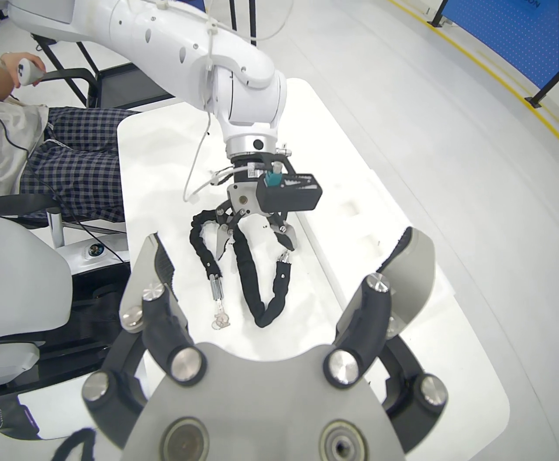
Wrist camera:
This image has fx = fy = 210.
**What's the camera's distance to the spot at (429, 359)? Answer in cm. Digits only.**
36.6

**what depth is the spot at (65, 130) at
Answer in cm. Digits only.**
61.6

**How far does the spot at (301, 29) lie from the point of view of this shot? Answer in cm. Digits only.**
199.8

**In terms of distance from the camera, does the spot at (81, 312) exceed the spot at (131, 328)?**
Yep

